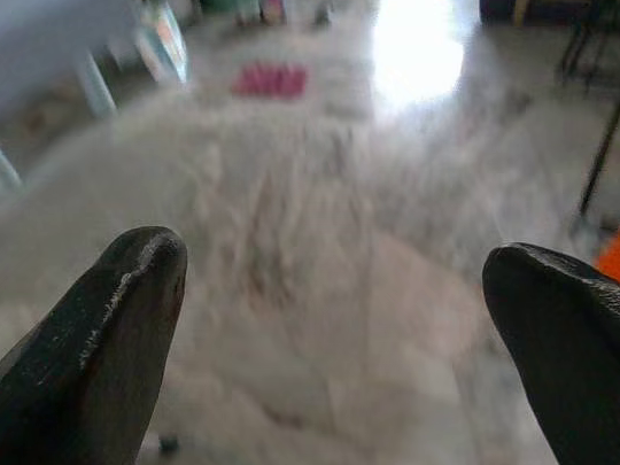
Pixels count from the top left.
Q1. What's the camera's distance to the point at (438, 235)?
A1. 1156 millimeters or so.

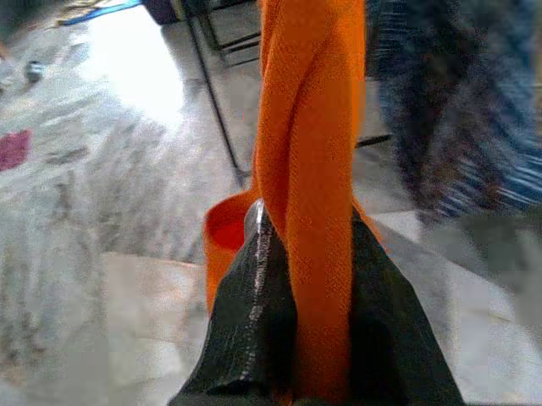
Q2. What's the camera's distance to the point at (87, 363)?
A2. 852 millimeters or so.

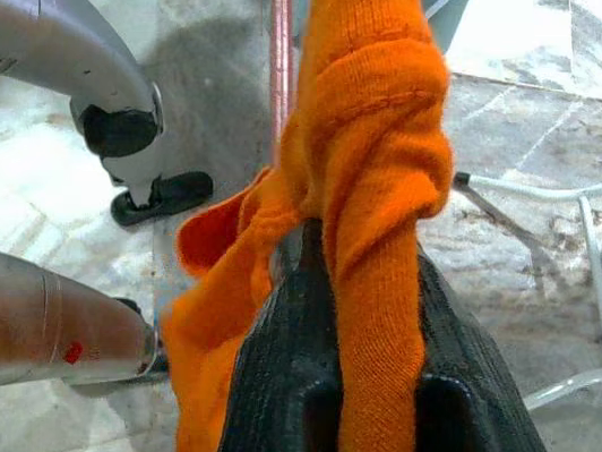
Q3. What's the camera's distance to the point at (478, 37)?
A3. 1117 millimeters or so.

